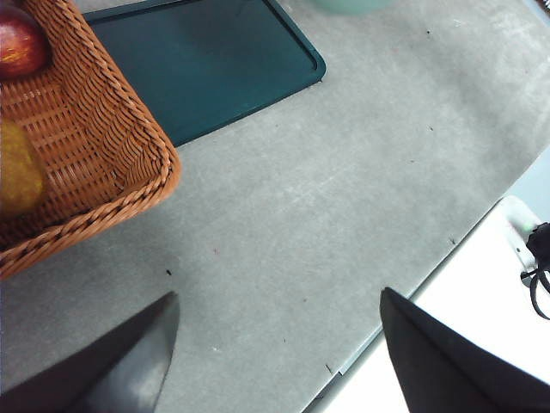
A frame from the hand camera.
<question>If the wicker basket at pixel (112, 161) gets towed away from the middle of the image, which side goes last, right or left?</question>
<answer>Right</answer>
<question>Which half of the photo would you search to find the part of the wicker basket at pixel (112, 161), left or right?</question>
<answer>Left</answer>
